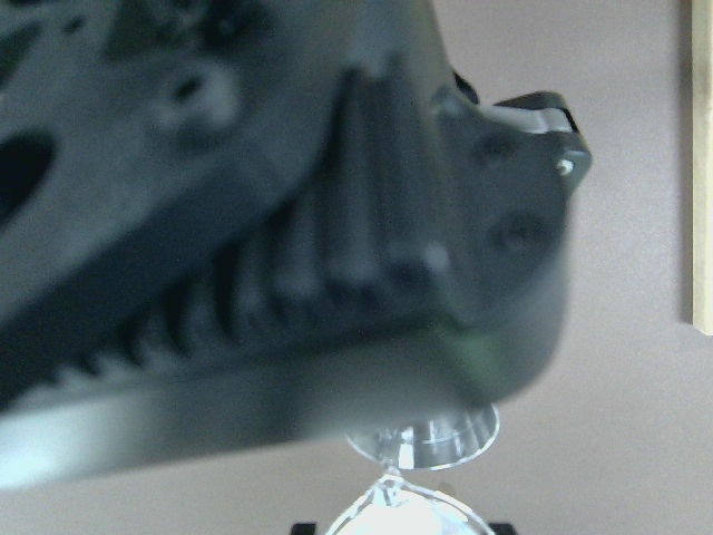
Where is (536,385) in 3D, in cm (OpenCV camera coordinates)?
(12.9, 8.6, 37.4)

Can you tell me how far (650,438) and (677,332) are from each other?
0.286 feet

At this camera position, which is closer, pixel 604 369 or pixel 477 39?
pixel 477 39

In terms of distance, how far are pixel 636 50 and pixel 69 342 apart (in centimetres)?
34.7

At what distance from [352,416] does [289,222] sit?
0.88 inches

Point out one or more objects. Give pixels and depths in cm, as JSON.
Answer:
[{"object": "jigger", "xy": [423, 438], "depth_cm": 17.2}]

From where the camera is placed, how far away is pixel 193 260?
0.127ft

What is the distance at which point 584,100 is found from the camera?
31.2 centimetres

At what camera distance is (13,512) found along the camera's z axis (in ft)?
1.456

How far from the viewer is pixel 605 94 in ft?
1.016

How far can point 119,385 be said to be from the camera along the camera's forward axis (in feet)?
0.139

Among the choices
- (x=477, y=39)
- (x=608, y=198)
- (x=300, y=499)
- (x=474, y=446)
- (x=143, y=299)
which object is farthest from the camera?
(x=300, y=499)

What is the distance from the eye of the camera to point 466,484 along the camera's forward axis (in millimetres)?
406

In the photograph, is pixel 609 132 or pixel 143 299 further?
pixel 609 132

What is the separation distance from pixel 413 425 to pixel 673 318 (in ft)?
0.874

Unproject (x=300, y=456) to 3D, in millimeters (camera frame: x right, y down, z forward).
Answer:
(-46, 151, 408)

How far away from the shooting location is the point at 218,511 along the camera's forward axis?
1.410 feet

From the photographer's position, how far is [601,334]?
1.178 ft
